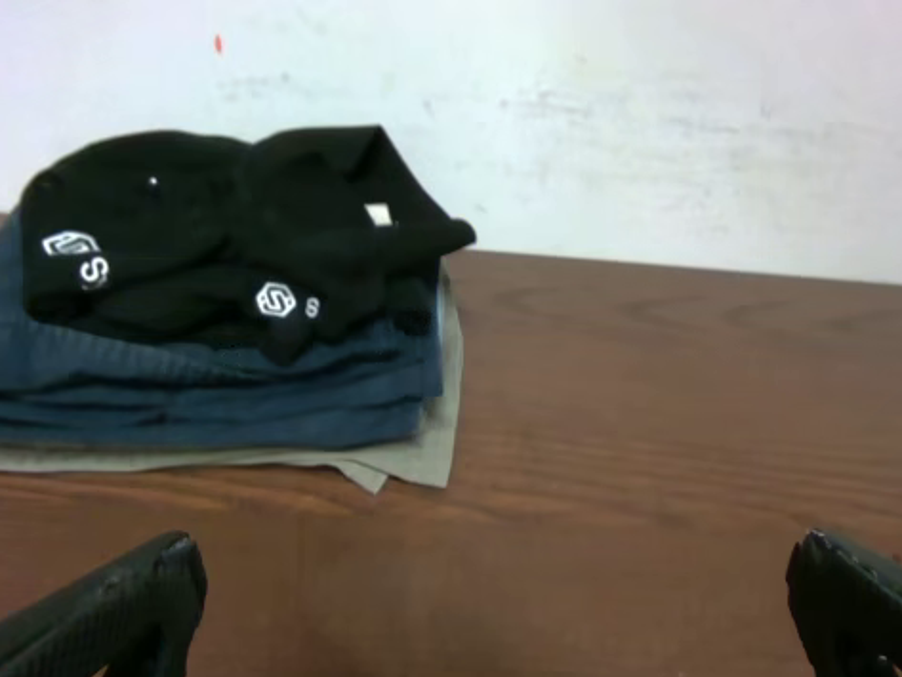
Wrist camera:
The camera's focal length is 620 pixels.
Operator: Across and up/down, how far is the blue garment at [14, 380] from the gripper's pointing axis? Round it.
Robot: You'd move 0.22 m to the left and 0.07 m down.
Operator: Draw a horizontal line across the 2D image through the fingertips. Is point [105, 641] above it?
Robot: No.
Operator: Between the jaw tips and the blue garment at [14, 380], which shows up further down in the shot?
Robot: The jaw tips are further down in the shot.
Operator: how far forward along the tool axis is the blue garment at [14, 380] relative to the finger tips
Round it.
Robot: Close to 0.18 m.
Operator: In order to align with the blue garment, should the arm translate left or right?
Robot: Left, no doubt.
